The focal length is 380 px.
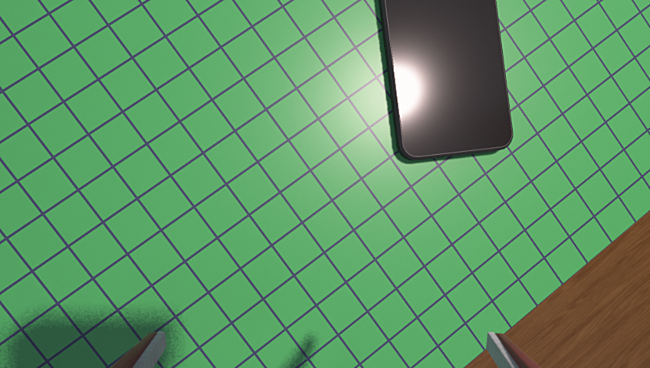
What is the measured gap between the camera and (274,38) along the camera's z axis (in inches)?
8.46

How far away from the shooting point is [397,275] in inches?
8.67

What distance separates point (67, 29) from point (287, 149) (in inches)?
5.16

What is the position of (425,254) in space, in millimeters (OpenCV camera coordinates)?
(59, 41, 222)

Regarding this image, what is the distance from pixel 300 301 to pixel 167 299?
0.234 ft

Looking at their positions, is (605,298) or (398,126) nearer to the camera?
(398,126)

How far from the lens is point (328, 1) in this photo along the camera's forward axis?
8.63 inches

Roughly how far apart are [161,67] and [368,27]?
11.8cm

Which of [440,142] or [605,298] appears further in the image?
[605,298]

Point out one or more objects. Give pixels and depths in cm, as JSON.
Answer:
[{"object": "phone", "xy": [446, 77], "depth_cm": 21.8}]

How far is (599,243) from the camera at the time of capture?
0.236m

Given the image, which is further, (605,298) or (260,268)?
(605,298)

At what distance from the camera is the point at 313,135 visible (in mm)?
216

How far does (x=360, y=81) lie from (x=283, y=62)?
4.5cm

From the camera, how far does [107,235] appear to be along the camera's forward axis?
20.1 centimetres

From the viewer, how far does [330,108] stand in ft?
0.714

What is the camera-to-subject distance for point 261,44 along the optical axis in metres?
0.214

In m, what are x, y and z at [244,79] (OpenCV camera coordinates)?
(-0.045, -0.058, 0.212)
